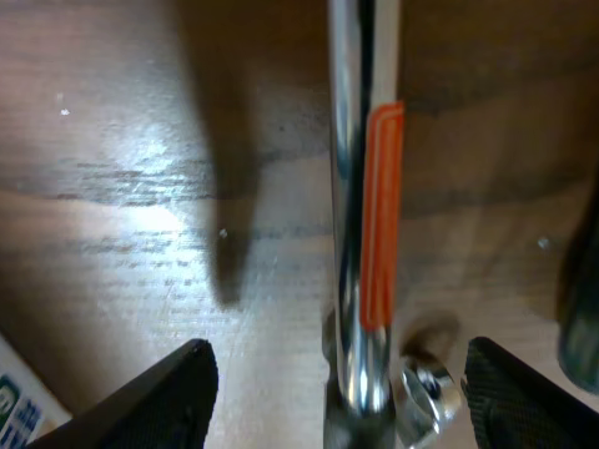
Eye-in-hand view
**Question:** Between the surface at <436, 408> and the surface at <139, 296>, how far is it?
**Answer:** ~8.2 cm

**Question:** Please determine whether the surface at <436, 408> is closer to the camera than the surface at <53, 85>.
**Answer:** nope

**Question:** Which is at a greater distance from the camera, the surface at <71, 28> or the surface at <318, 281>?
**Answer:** the surface at <318, 281>

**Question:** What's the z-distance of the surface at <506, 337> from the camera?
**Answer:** ~11.2 cm

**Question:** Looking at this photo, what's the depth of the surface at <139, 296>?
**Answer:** ~10.4 cm

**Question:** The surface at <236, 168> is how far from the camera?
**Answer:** ~8.2 cm

